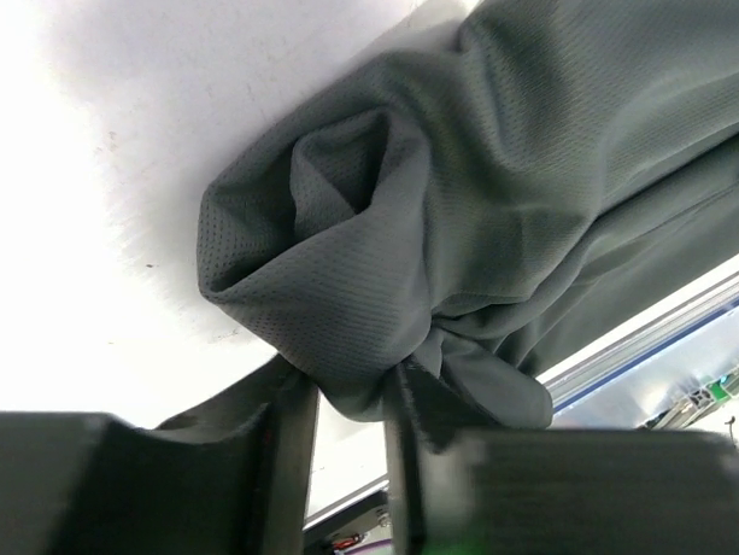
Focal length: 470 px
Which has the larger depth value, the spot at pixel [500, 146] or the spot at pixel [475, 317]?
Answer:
the spot at pixel [475, 317]
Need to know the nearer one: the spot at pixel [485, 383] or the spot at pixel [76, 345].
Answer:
the spot at pixel [76, 345]
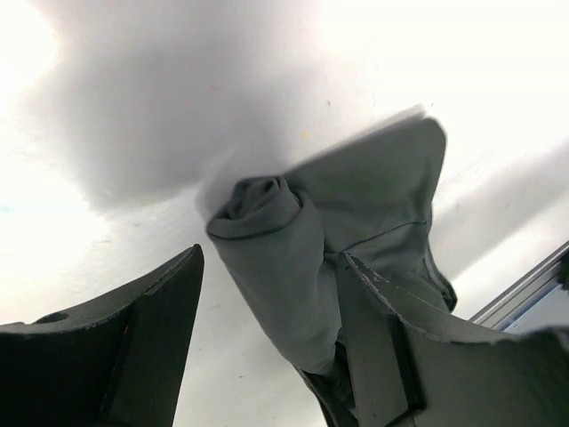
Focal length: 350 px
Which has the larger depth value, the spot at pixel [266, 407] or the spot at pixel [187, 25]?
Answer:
the spot at pixel [266, 407]
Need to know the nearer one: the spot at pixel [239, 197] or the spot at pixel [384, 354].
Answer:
the spot at pixel [384, 354]
